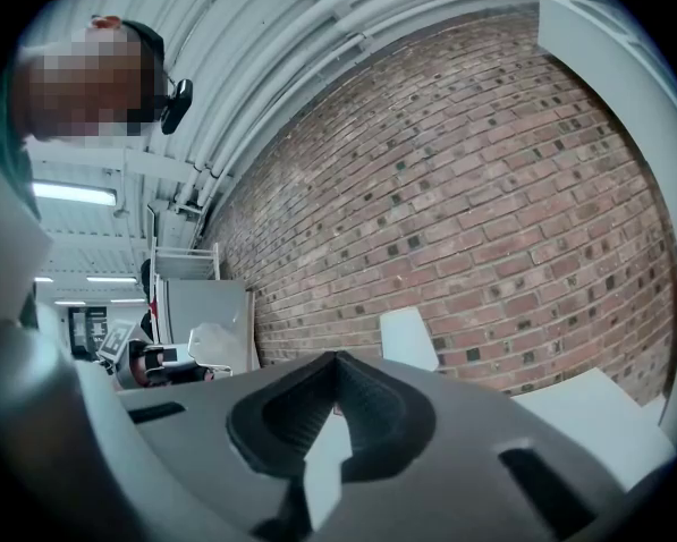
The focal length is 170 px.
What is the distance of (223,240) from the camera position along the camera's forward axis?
1568 millimetres

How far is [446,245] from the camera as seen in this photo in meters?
0.495

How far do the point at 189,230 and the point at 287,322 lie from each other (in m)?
2.186

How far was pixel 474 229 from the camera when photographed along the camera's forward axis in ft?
1.451

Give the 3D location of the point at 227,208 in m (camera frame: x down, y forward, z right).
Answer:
(-0.669, 1.569, -1.182)

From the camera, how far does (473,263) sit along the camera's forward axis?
0.447 m

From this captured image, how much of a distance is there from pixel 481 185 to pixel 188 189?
211.7 cm

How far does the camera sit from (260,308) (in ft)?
3.624

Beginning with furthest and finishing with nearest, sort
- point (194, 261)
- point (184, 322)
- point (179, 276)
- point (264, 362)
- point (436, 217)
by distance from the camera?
point (179, 276) > point (194, 261) > point (264, 362) > point (184, 322) > point (436, 217)

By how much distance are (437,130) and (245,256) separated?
4.617ft

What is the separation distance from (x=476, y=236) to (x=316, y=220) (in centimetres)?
66.3

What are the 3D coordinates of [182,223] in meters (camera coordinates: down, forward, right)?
(-0.607, 1.715, -2.034)

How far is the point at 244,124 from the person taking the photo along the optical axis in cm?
88.4

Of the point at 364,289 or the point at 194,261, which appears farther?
the point at 194,261

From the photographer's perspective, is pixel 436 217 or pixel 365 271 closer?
pixel 436 217

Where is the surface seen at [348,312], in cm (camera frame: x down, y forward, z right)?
(17.3, 70.3, 4.3)

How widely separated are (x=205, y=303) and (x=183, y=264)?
0.927 metres

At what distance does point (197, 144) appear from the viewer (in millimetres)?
1168

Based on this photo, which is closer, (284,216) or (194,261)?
(284,216)

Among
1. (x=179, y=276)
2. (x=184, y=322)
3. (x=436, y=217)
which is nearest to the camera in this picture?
(x=436, y=217)

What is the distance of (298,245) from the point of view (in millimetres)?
881

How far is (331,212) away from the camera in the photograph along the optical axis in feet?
2.488

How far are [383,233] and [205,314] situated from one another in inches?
40.92
